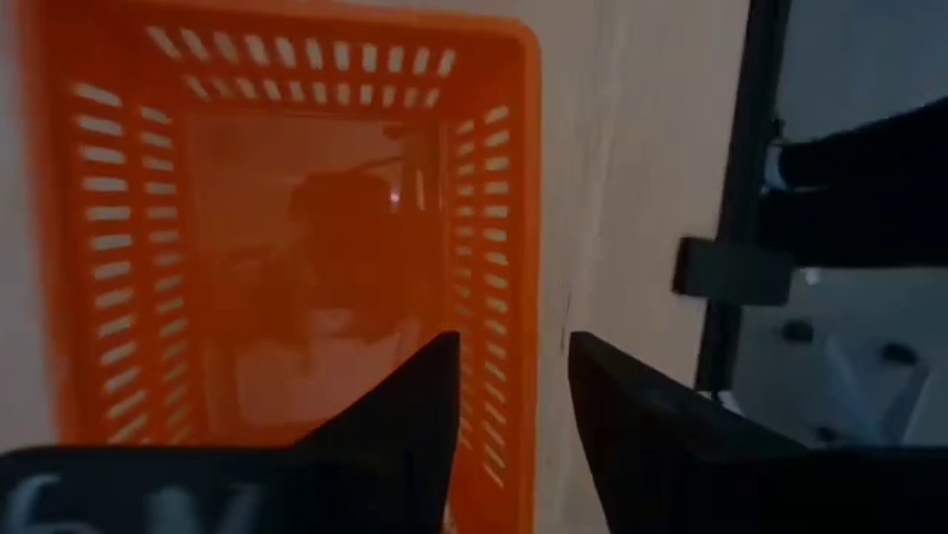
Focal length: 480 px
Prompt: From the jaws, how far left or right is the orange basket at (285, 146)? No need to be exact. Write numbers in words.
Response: Left by seven centimetres.

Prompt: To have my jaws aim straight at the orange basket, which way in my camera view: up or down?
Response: Up.

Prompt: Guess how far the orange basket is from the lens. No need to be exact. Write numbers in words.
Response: Sixteen centimetres.

